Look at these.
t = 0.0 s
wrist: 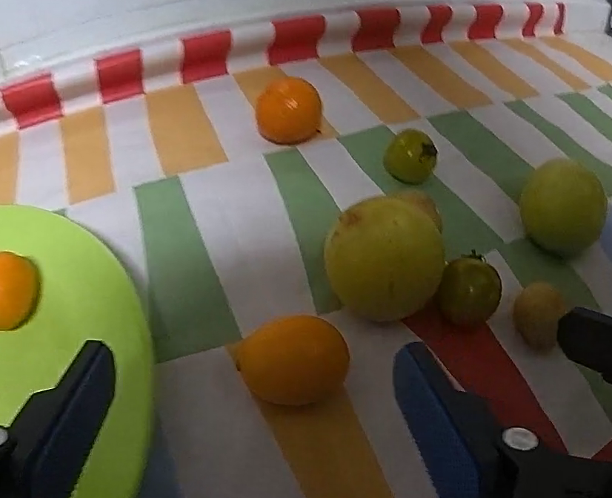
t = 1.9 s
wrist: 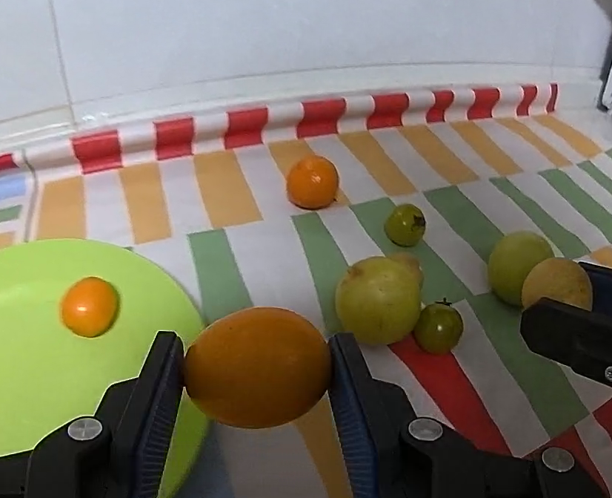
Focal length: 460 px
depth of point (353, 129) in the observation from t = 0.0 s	0.28 m
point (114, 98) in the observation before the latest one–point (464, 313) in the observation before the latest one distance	0.28 m
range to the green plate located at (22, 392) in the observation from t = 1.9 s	0.21 m
